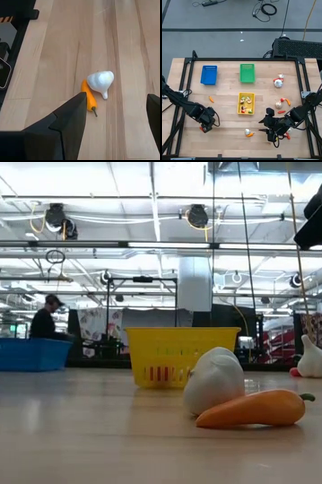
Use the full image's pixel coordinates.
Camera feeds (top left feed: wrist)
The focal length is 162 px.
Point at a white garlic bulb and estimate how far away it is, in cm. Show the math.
Pixel: (100, 82)
Edges: (87, 78), (109, 85)
Size in pixels = √((109 - 87)² + (85 - 78)²) = 23 px
Actual size ≈ 3.3 cm
Depth = focal length · actual size / size in pixels = 162 · 3.3 / 23 = 23.2 cm
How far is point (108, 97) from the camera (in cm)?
23.6
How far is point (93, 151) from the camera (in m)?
0.20
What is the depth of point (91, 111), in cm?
22.7
